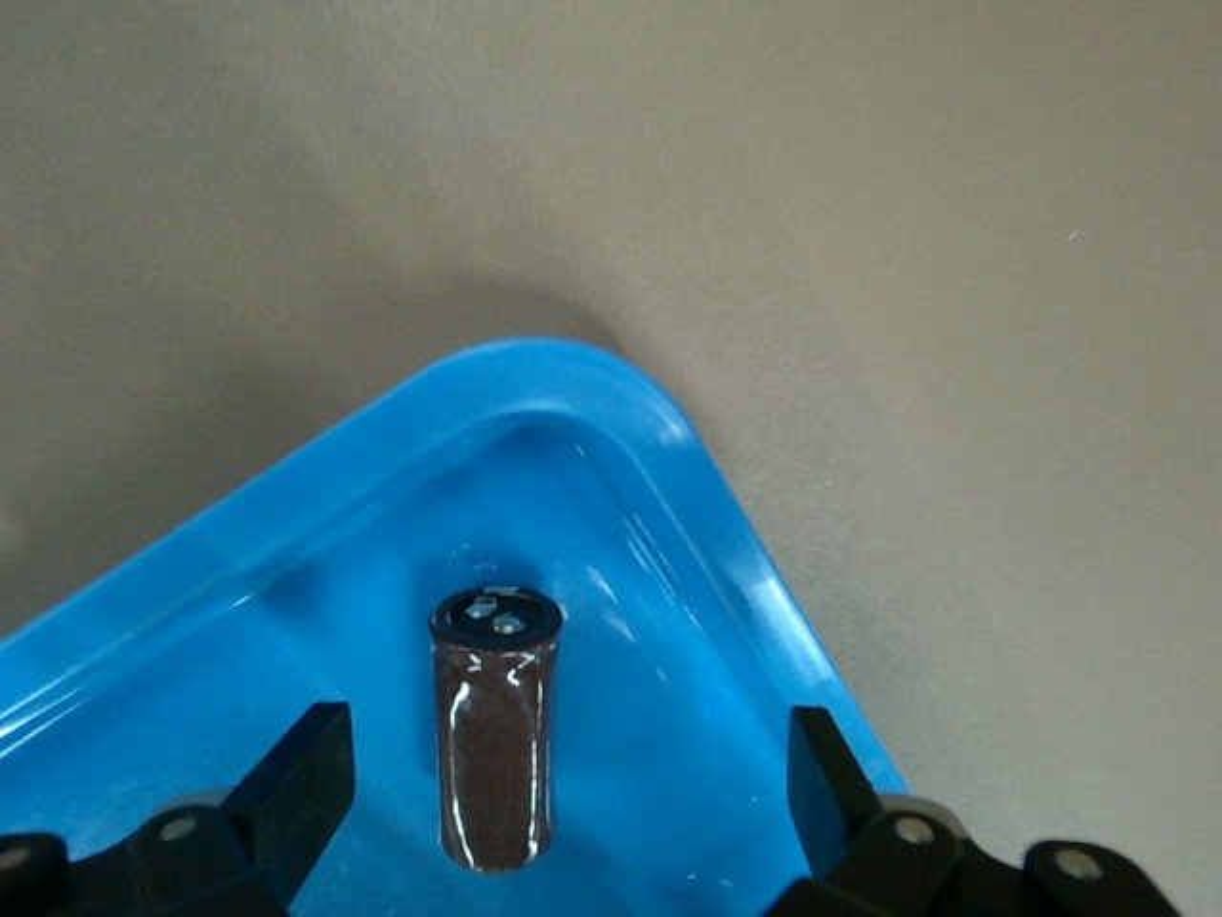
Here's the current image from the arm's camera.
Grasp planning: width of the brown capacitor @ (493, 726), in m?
0.025 m
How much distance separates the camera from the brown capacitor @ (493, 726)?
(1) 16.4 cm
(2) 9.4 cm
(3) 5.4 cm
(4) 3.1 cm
1
